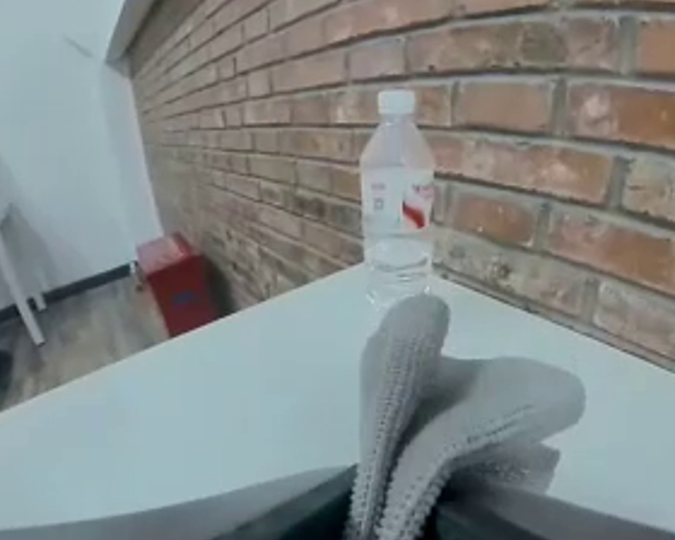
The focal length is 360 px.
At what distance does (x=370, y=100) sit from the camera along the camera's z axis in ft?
1.57

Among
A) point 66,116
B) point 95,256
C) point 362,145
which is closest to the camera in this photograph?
point 362,145

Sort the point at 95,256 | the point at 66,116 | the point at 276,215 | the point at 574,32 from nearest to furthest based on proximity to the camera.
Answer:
the point at 574,32
the point at 276,215
the point at 66,116
the point at 95,256

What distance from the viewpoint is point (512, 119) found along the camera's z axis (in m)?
0.32

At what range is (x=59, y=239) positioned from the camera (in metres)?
2.19

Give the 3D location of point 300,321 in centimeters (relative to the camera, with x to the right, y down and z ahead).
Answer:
(-4.2, 5.8, 40.3)

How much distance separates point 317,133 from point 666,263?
0.53m

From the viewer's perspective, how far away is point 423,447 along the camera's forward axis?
0.08 meters

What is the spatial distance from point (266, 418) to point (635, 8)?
0.45 meters

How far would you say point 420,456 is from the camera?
7.9 centimetres

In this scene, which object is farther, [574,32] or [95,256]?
[95,256]

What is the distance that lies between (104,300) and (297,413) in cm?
247.2

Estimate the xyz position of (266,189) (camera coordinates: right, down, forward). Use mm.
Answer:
(-165, -186, 830)

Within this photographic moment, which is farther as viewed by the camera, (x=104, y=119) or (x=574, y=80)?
(x=104, y=119)

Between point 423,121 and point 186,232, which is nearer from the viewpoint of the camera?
point 423,121

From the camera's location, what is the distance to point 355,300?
437 millimetres

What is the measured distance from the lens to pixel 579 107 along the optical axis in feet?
0.88

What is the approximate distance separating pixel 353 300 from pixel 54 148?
2.55m

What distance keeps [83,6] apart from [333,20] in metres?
2.39

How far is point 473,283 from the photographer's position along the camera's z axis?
42.8cm

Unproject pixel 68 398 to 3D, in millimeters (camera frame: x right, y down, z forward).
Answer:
(-266, 122, 308)

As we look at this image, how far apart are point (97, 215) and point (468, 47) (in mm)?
2625

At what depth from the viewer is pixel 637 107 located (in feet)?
0.74
